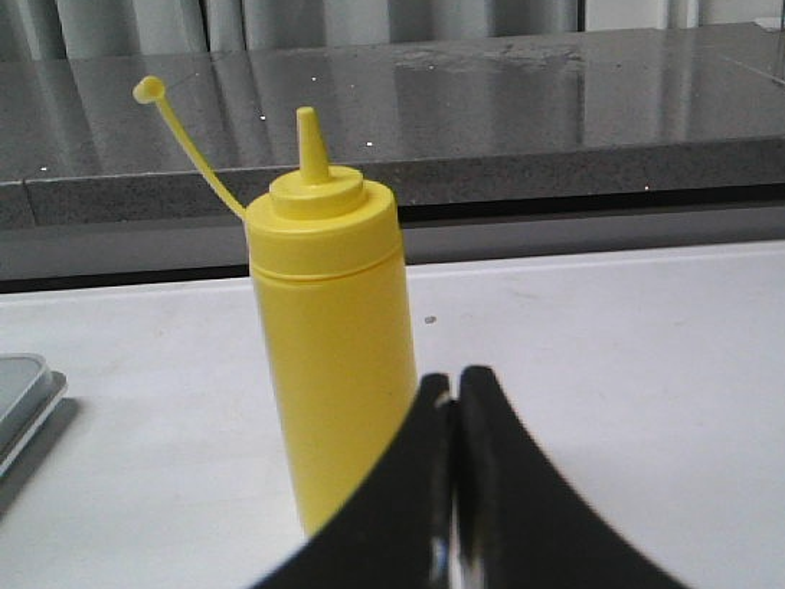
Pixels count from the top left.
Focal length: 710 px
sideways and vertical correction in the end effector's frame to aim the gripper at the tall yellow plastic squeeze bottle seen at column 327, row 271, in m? 0.053 m left, then 0.039 m down.
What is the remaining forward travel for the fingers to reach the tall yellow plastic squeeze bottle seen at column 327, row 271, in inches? 5.9 in.
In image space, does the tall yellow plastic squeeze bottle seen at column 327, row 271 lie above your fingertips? Yes.
